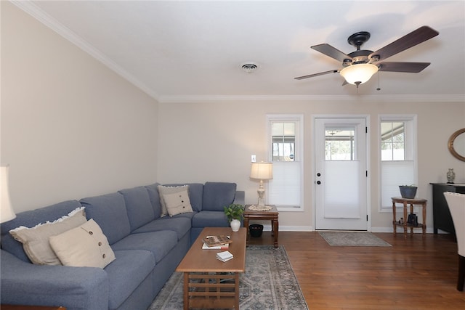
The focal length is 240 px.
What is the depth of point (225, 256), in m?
2.083
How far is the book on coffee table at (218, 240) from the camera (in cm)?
244.3
